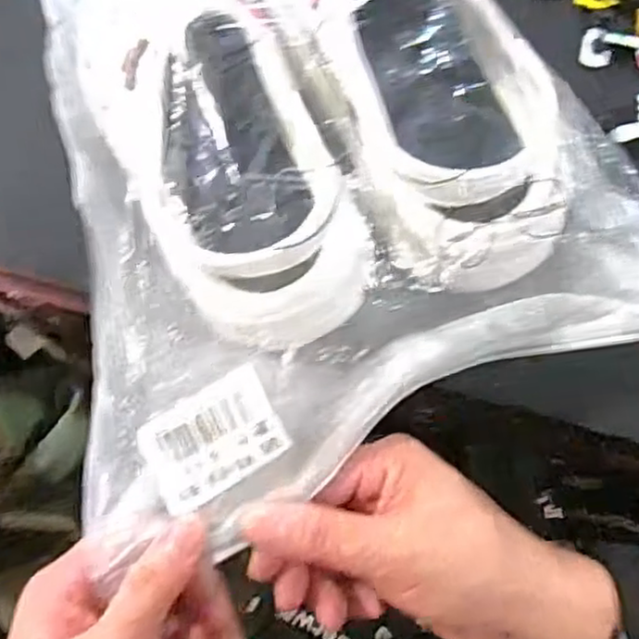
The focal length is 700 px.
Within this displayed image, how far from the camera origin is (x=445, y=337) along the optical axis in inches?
12.91

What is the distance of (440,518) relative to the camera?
0.961 ft

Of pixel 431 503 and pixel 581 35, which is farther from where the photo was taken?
pixel 581 35

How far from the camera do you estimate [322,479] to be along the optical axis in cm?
31.4

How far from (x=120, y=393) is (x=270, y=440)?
7.6cm

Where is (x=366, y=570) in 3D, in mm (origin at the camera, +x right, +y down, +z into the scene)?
(19, 95, 290)

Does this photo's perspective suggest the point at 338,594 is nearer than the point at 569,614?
No

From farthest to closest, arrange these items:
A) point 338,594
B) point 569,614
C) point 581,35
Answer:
point 581,35
point 338,594
point 569,614

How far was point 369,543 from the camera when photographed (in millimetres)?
291

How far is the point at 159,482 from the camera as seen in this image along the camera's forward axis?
31.6 cm

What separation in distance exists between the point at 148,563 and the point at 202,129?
18.0 cm

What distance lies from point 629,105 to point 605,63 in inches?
1.39

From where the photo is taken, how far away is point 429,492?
300 millimetres

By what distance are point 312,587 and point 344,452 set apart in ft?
0.18

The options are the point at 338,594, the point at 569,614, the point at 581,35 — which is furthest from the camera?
the point at 581,35

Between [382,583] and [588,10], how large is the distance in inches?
14.59

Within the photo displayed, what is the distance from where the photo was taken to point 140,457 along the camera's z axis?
319 millimetres

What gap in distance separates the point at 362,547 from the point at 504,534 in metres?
0.06

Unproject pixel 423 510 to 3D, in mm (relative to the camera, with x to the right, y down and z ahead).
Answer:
(43, 75, 295)

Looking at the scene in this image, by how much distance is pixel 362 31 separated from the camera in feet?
1.04

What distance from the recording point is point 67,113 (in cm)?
38.2

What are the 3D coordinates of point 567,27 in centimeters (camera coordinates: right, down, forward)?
(16.6, -19.4, 43.6)
